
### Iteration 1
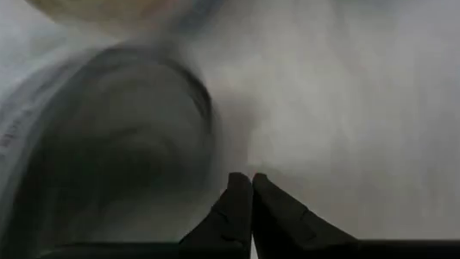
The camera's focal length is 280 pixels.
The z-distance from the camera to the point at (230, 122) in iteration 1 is 11.8 centimetres.

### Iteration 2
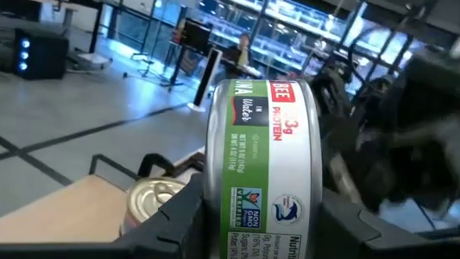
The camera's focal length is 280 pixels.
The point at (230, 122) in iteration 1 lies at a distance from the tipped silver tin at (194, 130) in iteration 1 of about 1.7 centimetres.
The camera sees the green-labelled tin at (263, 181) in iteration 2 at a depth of 7.8 centimetres.
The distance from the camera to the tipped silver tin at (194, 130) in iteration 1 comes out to 12.2 centimetres.
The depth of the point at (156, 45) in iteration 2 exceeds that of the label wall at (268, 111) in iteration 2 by 444.2 centimetres.
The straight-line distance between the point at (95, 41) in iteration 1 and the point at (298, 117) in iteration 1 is 10.8 centimetres.
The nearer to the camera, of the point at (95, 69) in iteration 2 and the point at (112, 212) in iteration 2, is the point at (112, 212) in iteration 2.
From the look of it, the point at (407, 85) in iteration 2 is 25.2 centimetres from the camera.
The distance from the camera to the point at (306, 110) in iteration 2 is 8.7 centimetres.
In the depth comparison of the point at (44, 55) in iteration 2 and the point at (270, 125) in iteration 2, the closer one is the point at (270, 125) in iteration 2.
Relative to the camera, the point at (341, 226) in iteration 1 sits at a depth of 10.5 centimetres.
